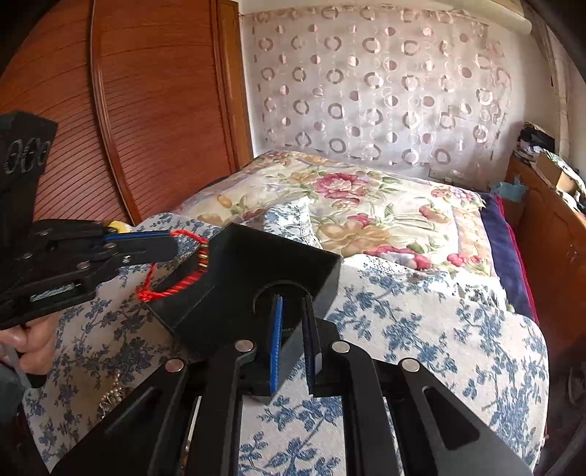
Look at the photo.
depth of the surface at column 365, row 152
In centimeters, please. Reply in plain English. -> 177.7 centimeters, roughly.
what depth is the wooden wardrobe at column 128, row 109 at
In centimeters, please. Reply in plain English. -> I'd say 58.6 centimeters.
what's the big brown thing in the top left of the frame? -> wooden panel or door
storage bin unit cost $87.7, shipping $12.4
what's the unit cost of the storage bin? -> The storage bin's unit cost is $87.7.
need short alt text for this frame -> Gripper holding a red braided loop in a bedroom
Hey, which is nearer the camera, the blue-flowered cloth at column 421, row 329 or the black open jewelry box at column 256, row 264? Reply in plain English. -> The blue-flowered cloth, by the look of it.
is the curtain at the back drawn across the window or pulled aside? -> drawn across
